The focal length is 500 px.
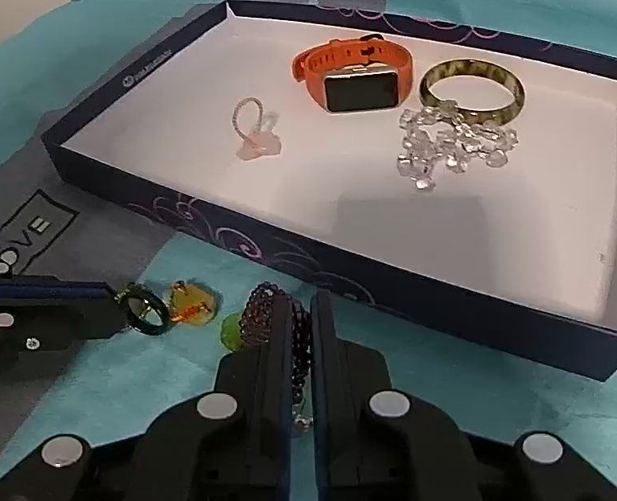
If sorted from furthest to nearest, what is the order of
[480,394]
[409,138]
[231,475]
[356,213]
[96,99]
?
[96,99] → [409,138] → [356,213] → [480,394] → [231,475]

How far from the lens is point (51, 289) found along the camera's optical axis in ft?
0.549

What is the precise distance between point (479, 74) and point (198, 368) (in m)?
0.234

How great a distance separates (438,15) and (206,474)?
375 millimetres

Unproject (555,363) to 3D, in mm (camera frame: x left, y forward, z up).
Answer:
(-88, 158, -42)

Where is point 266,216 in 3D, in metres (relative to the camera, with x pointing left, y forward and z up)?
(0.019, 0.228, 0.016)

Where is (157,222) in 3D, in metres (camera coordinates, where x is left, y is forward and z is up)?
(0.074, 0.235, 0.013)

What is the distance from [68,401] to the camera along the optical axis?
17.7cm

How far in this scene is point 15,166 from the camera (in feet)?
0.937

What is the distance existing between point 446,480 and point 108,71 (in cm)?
37.8

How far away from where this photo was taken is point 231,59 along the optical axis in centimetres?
32.9

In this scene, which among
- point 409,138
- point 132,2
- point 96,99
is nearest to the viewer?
point 409,138

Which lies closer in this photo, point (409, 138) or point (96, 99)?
point (409, 138)

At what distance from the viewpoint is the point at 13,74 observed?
38.4 centimetres

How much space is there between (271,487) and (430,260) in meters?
0.146

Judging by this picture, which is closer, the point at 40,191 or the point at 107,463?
the point at 107,463

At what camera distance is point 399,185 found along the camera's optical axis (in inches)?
9.00

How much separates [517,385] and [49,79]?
0.406 m

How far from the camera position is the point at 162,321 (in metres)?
0.192

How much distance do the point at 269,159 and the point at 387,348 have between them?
0.402 feet

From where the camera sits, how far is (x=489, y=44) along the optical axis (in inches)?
10.47

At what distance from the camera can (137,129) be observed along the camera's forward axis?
28.5 centimetres

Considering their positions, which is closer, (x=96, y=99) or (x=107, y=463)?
(x=107, y=463)
